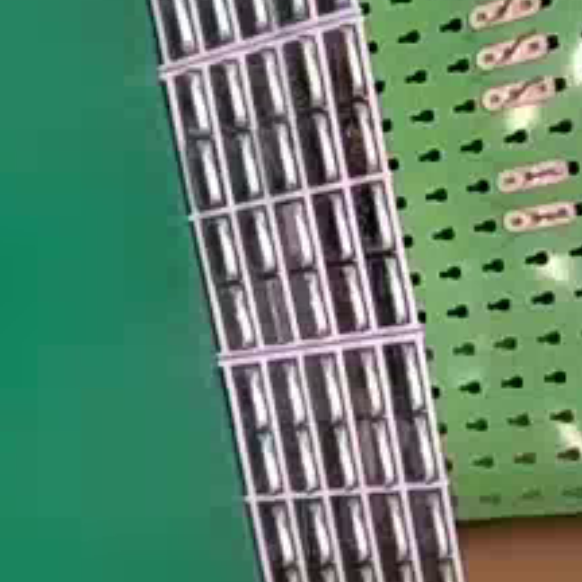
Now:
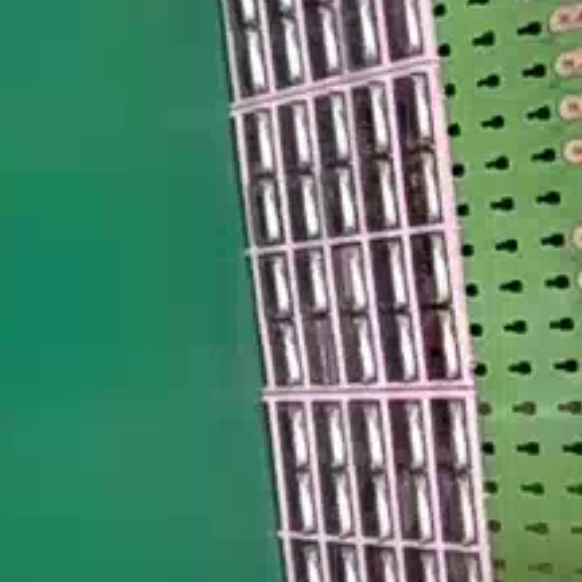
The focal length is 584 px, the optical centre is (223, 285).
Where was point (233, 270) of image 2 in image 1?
[178, 236]
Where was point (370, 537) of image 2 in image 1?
[336, 488]
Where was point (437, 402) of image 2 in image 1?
[390, 348]
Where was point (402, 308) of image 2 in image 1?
[349, 259]
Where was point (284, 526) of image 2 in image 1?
[250, 490]
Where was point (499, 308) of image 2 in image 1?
[434, 256]
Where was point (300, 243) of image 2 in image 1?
[242, 204]
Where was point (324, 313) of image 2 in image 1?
[273, 272]
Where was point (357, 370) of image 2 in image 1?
[309, 325]
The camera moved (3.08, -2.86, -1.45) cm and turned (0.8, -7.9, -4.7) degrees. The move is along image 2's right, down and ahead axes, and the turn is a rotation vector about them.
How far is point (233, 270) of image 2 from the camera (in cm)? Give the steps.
In image 1: (178, 236)
Lens distortion: small
Corrected for the turn = (178, 236) rotated by (-0.8, 7.9, 4.7) degrees = (262, 244)
Shift in x = 262 - 233 = 29 px
Pixels from centre = 262 - 223 = 39 px
Depth = (focal length * move right - pixels from centre * move ahead) / shift = (584 * 3.08 - 39 * (-1.45)) / 29 = (1798.72 - (-56.55)) / 29 = 1855.27 / 29 = 64.0 cm
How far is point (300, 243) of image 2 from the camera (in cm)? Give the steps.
In image 1: (242, 204)
Lens distortion: small
Corrected for the turn = (242, 204) rotated by (-0.8, 7.9, 4.7) degrees = (330, 216)
Shift in x = 330 - 300 = 30 px
Pixels from centre = 330 - 223 = 107 px
Depth = (focal length * move right - pixels from centre * move ahead) / shift = (584 * 3.08 - 107 * (-1.45)) / 30 = (1798.72 - (-155.15)) / 30 = 1953.87 / 30 = 65.1 cm
